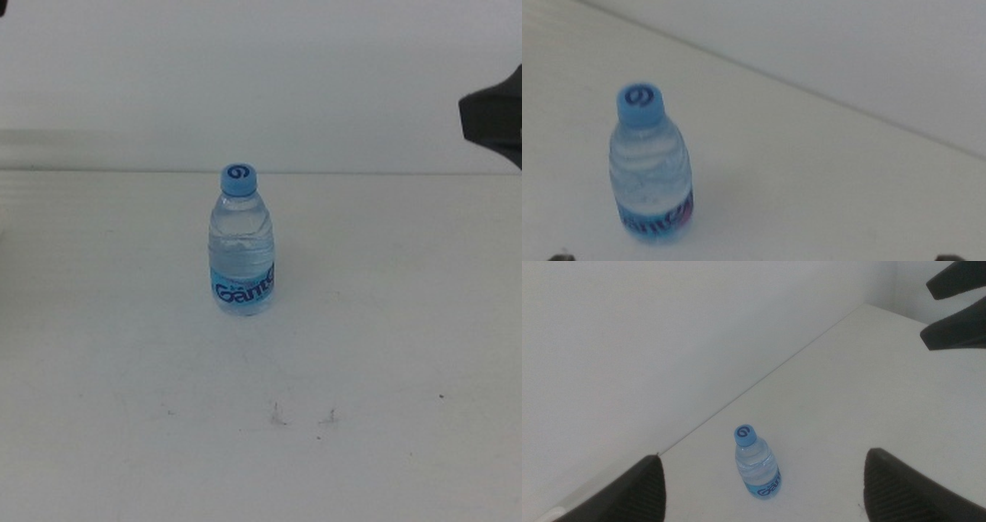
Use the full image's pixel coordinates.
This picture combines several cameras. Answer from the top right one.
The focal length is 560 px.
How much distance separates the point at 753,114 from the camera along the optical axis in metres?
0.598

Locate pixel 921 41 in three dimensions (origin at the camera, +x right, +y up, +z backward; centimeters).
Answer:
(15.1, 8.0, -52.2)

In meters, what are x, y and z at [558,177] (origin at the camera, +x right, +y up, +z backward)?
(-0.187, -0.044, -0.524)

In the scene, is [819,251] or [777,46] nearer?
[819,251]

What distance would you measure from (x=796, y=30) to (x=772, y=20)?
0.027m

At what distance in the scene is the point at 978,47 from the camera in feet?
1.647

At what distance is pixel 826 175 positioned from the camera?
0.553m

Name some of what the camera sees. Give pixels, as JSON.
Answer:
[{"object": "water bottle", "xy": [650, 164]}]

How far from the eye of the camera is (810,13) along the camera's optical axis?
556mm

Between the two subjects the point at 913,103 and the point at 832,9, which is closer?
the point at 832,9

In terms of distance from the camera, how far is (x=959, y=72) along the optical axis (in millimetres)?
529

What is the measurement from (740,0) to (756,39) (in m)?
0.049

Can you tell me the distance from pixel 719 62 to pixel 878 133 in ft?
0.640

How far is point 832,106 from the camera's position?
2.019ft

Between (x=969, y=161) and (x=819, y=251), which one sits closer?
(x=819, y=251)

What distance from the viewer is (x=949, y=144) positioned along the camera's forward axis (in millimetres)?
592

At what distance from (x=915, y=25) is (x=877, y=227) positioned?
0.184m

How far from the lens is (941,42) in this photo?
51.5 centimetres
